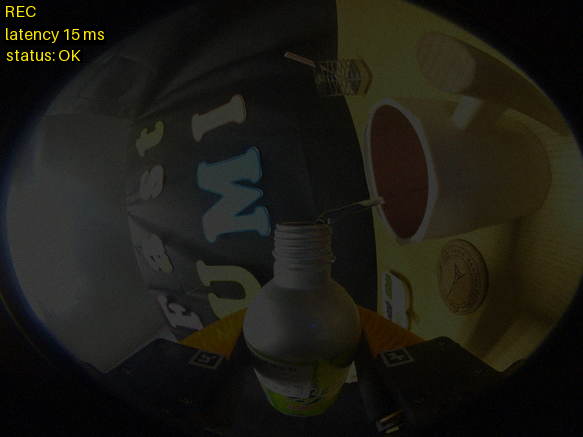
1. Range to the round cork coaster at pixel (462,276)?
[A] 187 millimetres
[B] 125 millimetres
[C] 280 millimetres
[B] 125 millimetres
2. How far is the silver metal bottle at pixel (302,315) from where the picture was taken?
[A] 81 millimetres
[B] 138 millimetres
[A] 81 millimetres
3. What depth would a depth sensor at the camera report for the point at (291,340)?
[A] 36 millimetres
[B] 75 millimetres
[B] 75 millimetres
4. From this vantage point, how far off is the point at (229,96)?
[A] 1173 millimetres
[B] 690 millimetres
[B] 690 millimetres
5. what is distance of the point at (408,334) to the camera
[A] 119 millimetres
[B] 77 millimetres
[B] 77 millimetres
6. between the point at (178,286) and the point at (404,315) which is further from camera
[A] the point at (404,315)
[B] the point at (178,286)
[B] the point at (178,286)
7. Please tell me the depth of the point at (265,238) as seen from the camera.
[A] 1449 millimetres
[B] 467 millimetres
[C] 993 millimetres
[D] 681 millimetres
[D] 681 millimetres
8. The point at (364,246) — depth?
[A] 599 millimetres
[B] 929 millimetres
[A] 599 millimetres
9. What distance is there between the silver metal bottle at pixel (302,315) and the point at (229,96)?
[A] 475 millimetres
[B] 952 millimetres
[B] 952 millimetres
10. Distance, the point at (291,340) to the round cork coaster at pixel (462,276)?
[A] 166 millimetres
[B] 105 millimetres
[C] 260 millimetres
[A] 166 millimetres
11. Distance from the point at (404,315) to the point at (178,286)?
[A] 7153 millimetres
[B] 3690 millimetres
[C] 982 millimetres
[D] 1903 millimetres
[C] 982 millimetres
